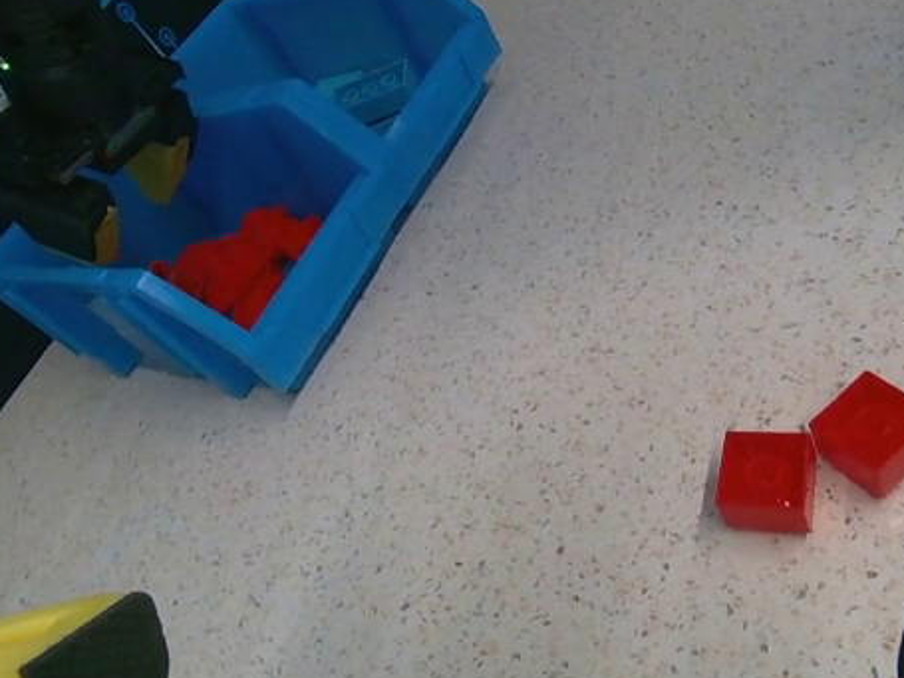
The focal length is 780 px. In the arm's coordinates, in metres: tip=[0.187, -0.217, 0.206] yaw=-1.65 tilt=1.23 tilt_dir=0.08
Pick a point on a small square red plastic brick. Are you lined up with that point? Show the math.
Small square red plastic brick: at (875, 434)
Where the gripper would land if lowered straight down: below the picture
Gap right in the picture ≈ 0.058 m
Gap up in the picture ≈ 0.126 m
Picture right, in the arm's axes = (cos(yaw), sin(yaw)) = (cos(-1.65), sin(-1.65)) = (-0.079, -0.997)
Picture up, in the arm's axes = (-sin(yaw), cos(yaw)) = (0.997, -0.079)
Move = gap right × picture right + gap up × picture up = 0.058 × (-0.079, -0.997) + 0.126 × (0.997, -0.079) = (0.121, -0.068) m
New position = tip + move = (0.187, -0.217) + (0.121, -0.068) = (0.308, -0.285) m
Length of the move = √(0.121² + (-0.068)²) = 0.139 m
Lined up (within 0.02 m)? 0.139 ≥ 0.02, so no
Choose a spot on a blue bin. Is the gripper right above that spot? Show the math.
Blue bin: at (318, 138)
Where the gripper would land if lowered straight down: below the picture
Gap right in the picture ≈ -0.186 m
Gap up in the picture ≈ 0.367 m
Picture right, in the arm's axes = (cos(yaw), sin(yaw)) = (cos(-1.65), sin(-1.65)) = (-0.079, -0.997)
Picture up, in the arm's axes = (-sin(yaw), cos(yaw)) = (0.997, -0.079)
Move = gap right × picture right + gap up × picture up = -0.186 × (-0.079, -0.997) + 0.367 × (0.997, -0.079) = (0.381, 0.156) m
New position = tip + move = (0.187, -0.217) + (0.381, 0.156) = (0.568, -0.061) m
Length of the move = √(0.381² + 0.156²) = 0.412 m
Lined up (within 0.02 m)? 0.412 ≥ 0.02, so no
